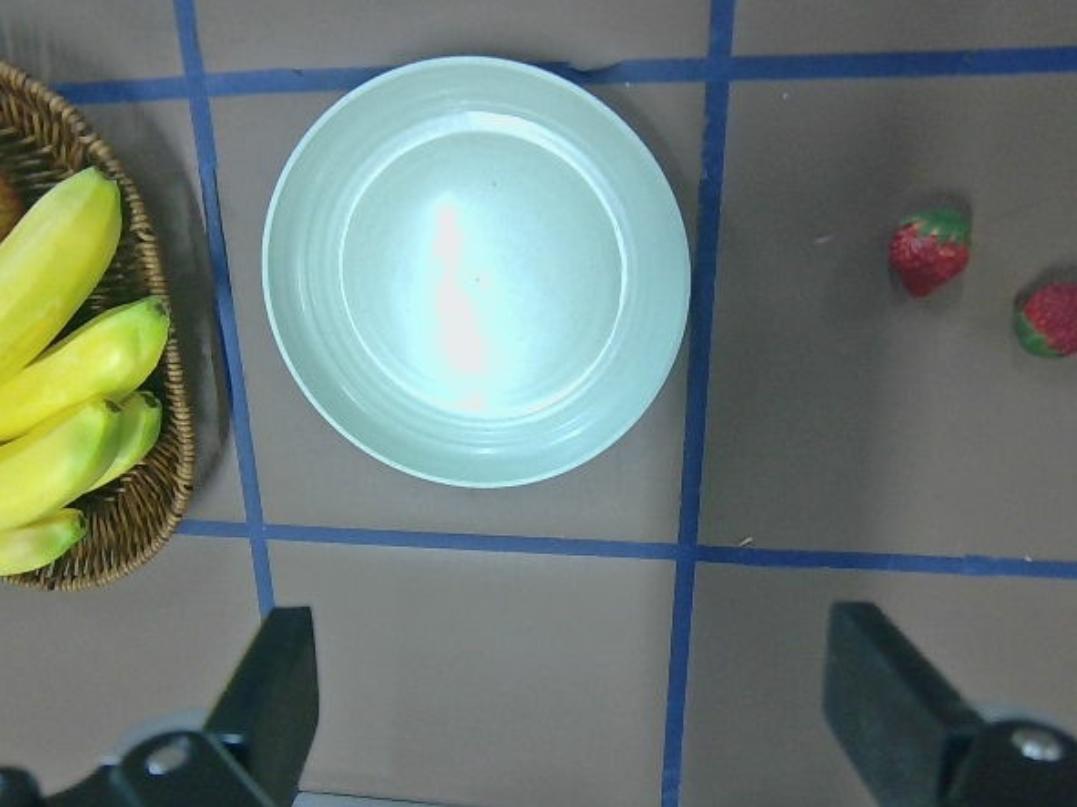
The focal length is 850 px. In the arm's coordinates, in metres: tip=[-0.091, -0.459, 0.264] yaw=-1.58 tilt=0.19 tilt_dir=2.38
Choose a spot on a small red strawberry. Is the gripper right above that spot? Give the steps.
Small red strawberry: at (928, 243)
Spot straight below the gripper: (613, 313)
Offset right in the picture ≈ 0.129 m
Offset up in the picture ≈ 0.035 m
Picture right, in the arm's axes = (cos(yaw), sin(yaw)) = (cos(-1.58), sin(-1.58)) = (-0.009, -1.000)
Picture up, in the arm's axes = (-sin(yaw), cos(yaw)) = (1.000, -0.009)
Move = offset right × picture right + offset up × picture up = 0.129 × (-0.009, -1.000) + 0.035 × (1.000, -0.009) = (0.034, -0.129) m
Target = tip + move = (-0.091, -0.459) + (0.034, -0.129) = (-0.057, -0.588) m
Length of the move = √(0.034² + (-0.129)²) = 0.133 m
Lined up (within 0.02 m)? 0.133 ≥ 0.02, so no
